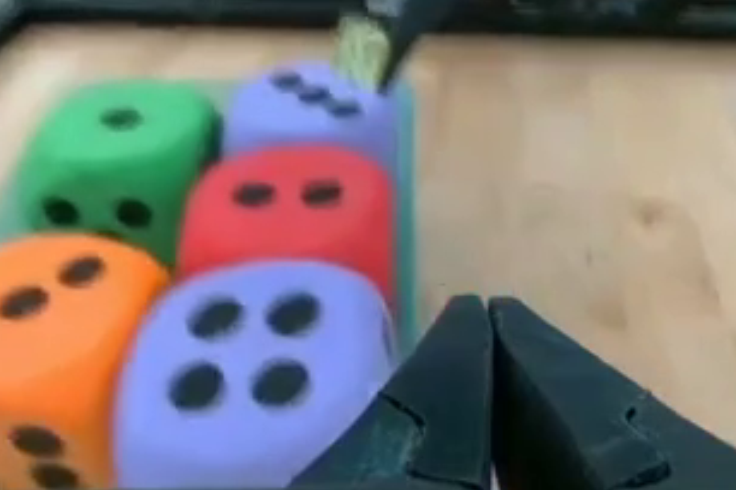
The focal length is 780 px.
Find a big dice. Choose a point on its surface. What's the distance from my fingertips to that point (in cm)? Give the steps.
Where the fingertips would meet: at (485, 324), depth ≈ 11.0 cm
Big dice: at (292, 202), depth ≈ 30.4 cm
Forward = object depth − fingertip depth = 30.4 − 11.0 = 19.4 cm
Right of the fingertips ≈ -5.7 cm
Down from the fingertips ≈ -1.4 cm
Total distance = √(forward² + right² + down²) = √(19.4² + (-5.7)² + (-1.4)²) = 20.3 cm
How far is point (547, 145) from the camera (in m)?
0.49
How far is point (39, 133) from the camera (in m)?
0.35
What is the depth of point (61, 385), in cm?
23.6
